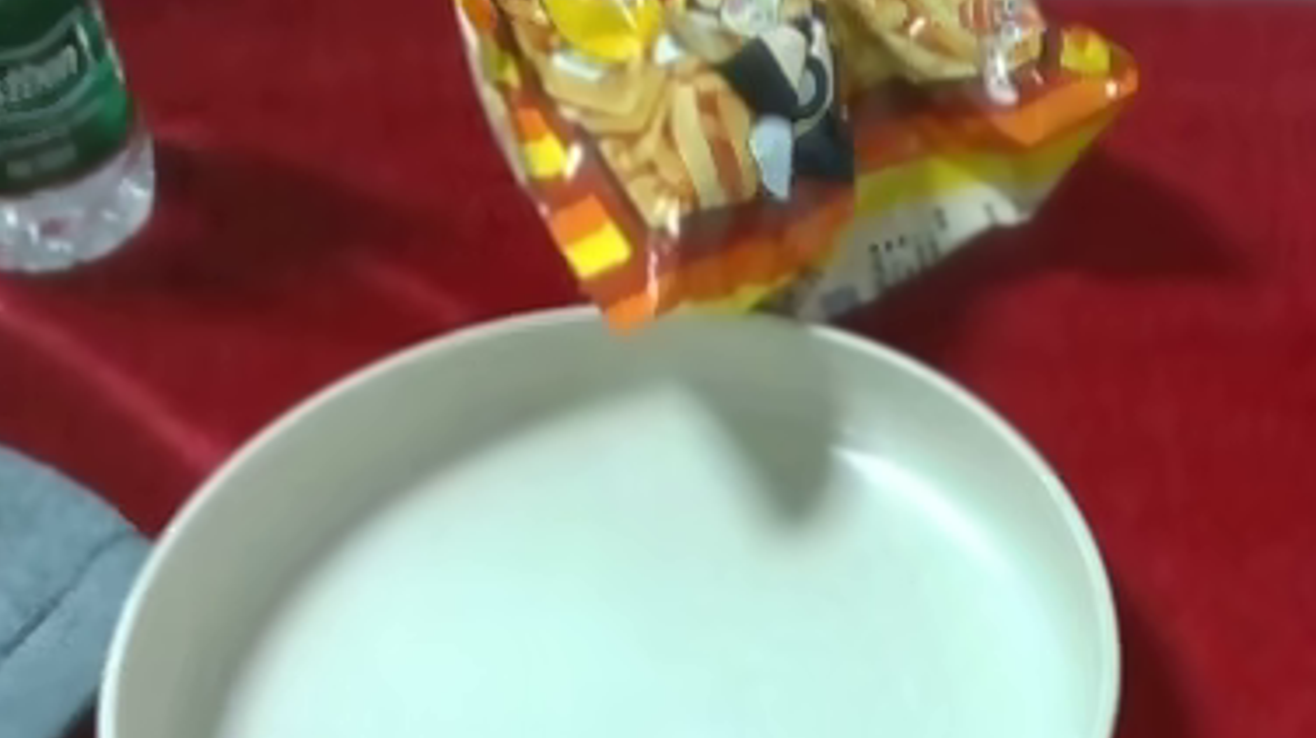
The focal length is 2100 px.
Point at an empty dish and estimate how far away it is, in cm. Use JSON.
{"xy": [1062, 557], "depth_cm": 46.2}
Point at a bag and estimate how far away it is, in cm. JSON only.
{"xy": [775, 92], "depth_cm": 49.7}
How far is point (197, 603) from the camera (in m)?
0.46
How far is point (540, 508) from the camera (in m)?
0.51
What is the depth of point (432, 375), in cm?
49.9
